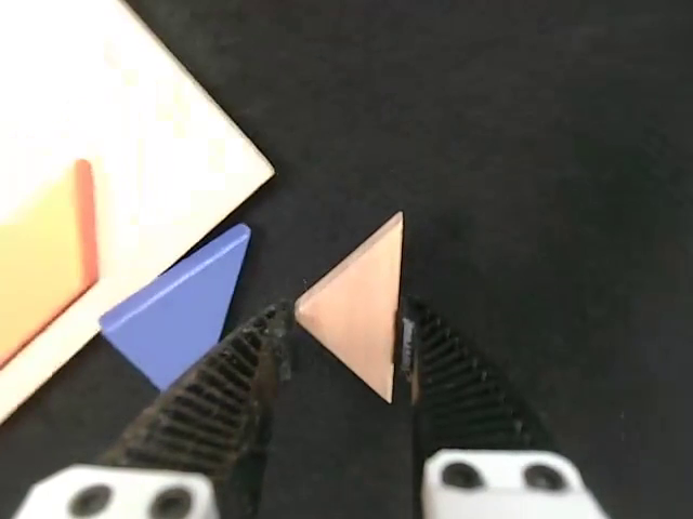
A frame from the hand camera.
I'd like the distance from the camera to the spot at pixel 170,423. (Unit: meters) 0.09 m
By how much does the camera's distance to the spot at pixel 395,470 exceed its distance to the spot at pixel 35,104 (meters)? 0.05 m
How far away from the viewer does the dark blue triangle at 179,304 sit (meters)? 0.14 m
